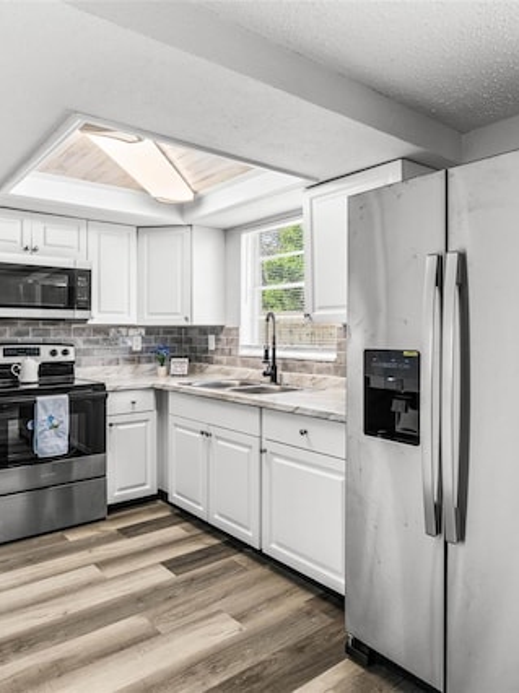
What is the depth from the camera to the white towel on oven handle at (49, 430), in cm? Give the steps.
Edge pixels: (50, 395), (50, 458)
Physical size across the line of sight ~ 38.1 cm
Size in the image = 458 - 395 = 63 px
Focal length ~ 530 px
Distance = focal length * physical size / size in the image = 530 * 38.1 / 63 = 320.5 cm
